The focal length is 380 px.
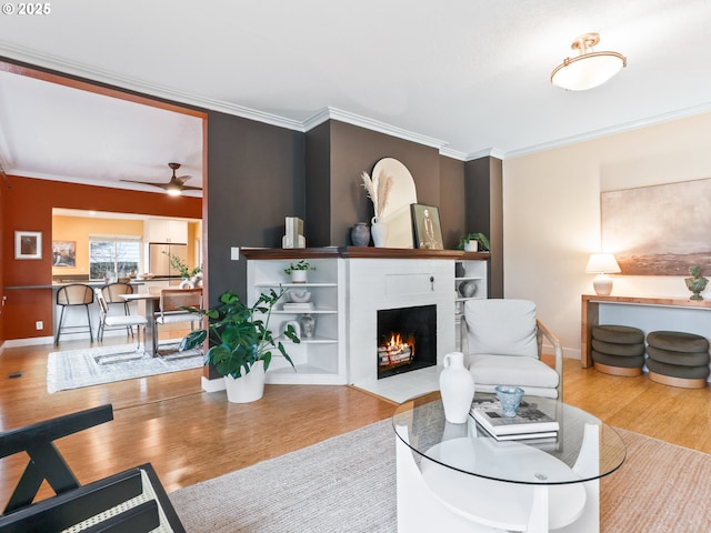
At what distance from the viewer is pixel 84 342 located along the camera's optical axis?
5766mm

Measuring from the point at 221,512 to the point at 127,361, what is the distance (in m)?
3.56

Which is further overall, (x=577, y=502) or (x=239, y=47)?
(x=239, y=47)

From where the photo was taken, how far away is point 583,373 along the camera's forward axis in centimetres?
397

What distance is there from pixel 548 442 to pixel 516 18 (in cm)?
243

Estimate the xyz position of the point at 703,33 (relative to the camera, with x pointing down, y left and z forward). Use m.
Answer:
(-1.56, -2.34, 2.52)

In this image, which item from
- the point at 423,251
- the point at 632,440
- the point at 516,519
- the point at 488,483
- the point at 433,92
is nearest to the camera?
the point at 516,519

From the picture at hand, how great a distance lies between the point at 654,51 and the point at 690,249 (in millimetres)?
2088

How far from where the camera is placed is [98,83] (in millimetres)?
2953

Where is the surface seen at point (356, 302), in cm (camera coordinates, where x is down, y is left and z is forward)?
(35, -1, 363)

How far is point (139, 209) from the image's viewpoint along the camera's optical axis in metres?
6.68

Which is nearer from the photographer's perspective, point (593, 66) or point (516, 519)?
point (516, 519)

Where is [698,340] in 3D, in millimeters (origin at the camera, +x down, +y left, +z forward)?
(684, -3173, 3484)

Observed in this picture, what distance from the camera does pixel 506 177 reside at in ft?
17.5

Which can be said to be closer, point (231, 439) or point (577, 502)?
point (577, 502)

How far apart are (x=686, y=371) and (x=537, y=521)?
11.3ft

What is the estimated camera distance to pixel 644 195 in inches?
159

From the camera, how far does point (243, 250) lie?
143 inches

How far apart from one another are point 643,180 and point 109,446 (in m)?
5.40

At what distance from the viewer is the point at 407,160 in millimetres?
4492

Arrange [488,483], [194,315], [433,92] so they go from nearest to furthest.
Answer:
[488,483] → [433,92] → [194,315]

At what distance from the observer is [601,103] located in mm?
3623

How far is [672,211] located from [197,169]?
6068 millimetres
